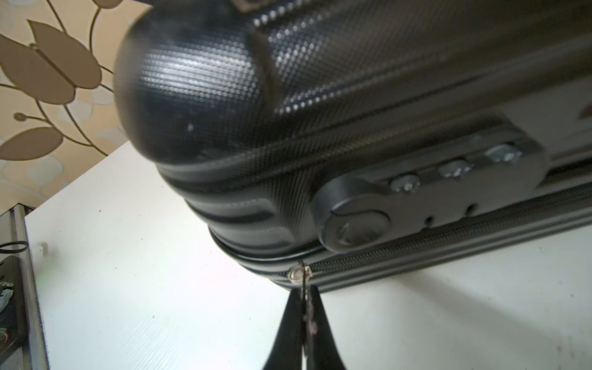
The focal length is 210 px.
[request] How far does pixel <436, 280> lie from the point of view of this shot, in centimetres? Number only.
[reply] 18
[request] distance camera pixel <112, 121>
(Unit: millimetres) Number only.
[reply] 584
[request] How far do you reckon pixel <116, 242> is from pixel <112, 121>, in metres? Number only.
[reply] 0.43
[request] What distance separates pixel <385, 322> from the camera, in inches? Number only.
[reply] 7
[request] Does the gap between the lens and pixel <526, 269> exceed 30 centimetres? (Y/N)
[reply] N
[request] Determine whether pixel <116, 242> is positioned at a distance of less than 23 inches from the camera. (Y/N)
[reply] Y
